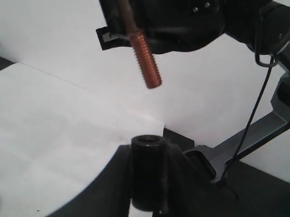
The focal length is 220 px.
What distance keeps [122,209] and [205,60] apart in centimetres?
66.2

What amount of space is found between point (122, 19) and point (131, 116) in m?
0.679

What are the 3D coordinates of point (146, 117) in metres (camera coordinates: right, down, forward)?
(0.005, 0.070, 0.843)

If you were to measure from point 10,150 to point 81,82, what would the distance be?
1.198 feet

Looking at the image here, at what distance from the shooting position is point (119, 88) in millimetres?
811

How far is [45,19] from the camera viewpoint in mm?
739

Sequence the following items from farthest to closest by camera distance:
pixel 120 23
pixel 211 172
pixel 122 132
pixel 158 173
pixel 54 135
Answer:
pixel 122 132 → pixel 54 135 → pixel 211 172 → pixel 120 23 → pixel 158 173

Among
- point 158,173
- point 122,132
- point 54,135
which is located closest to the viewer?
point 158,173

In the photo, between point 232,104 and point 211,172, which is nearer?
point 211,172

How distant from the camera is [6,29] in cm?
78.1

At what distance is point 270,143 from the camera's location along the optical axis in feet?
2.593

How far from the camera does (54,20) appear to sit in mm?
736

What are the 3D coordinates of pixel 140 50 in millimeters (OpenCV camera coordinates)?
(-4, -36, 164)

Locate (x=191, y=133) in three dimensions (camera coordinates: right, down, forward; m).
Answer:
(0.175, 0.131, 0.844)

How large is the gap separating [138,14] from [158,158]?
0.100m

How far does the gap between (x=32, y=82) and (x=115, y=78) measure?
0.281 m

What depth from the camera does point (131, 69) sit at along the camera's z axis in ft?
2.512

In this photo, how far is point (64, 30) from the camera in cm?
74.7

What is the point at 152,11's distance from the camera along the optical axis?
16.3cm

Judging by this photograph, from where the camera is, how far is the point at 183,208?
0.219ft

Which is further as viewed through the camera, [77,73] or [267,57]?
[77,73]

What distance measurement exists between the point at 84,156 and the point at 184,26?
493 millimetres

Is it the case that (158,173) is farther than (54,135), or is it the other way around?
(54,135)
